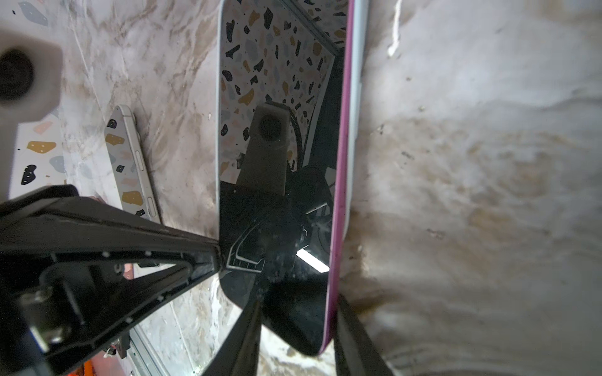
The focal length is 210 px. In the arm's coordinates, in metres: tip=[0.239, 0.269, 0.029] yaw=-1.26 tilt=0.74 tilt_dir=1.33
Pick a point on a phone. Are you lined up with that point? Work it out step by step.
Phone: pixel (285, 248)
Where the gripper would land if it went straight down: (294, 306)
Offset right in the picture ≈ -0.006 m
Offset up in the picture ≈ 0.023 m
Picture right, in the arm's axes = (cos(yaw), sin(yaw)) = (cos(-1.26), sin(-1.26)) = (0.306, -0.952)
Picture up, in the arm's axes = (-sin(yaw), cos(yaw)) = (0.952, 0.306)
Move = offset right × picture right + offset up × picture up = -0.006 × (0.306, -0.952) + 0.023 × (0.952, 0.306) = (0.020, 0.013) m
New position = tip + move = (0.239, 0.269) + (0.020, 0.013) = (0.259, 0.282) m
Length of the move = √(0.020² + 0.013²) = 0.024 m
Lined up (within 0.02 m)? 0.024 ≥ 0.02, so no
